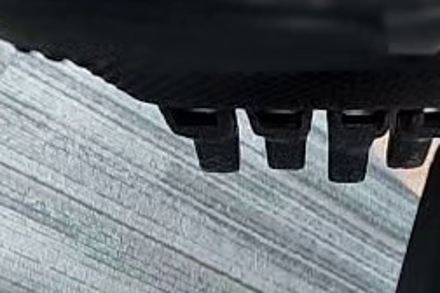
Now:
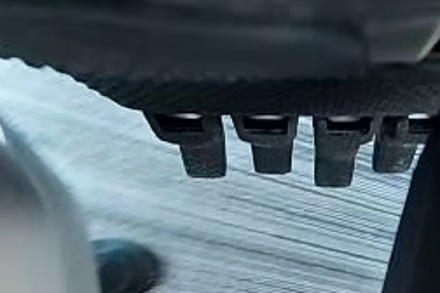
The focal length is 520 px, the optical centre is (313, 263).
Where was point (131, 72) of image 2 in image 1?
on the gripper
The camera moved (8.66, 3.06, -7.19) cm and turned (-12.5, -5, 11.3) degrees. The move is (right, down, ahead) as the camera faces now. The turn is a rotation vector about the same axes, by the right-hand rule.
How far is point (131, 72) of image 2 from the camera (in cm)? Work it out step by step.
Same point in image 1: it moves with the camera, so can't triangulate
Depth: about 6.3 cm
